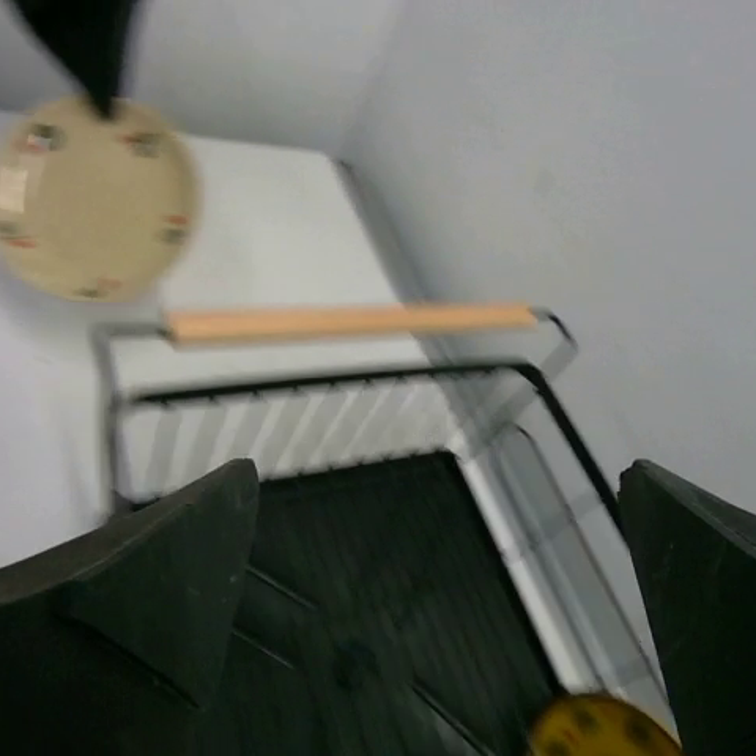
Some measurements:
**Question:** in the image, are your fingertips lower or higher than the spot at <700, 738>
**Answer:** In the image, the fingertips appear higher than the spot at <700, 738>.

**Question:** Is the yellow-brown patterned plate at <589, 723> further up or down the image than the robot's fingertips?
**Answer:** In the image, the yellow-brown patterned plate at <589, 723> appears further down.

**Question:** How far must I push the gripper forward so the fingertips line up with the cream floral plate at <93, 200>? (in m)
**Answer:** 0.316 m.

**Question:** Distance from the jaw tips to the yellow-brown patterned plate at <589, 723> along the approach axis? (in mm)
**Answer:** I'd say 19 mm.

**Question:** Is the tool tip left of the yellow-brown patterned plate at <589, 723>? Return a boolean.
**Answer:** true

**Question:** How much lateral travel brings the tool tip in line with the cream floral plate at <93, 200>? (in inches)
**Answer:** Maybe 10.0 in to the left.

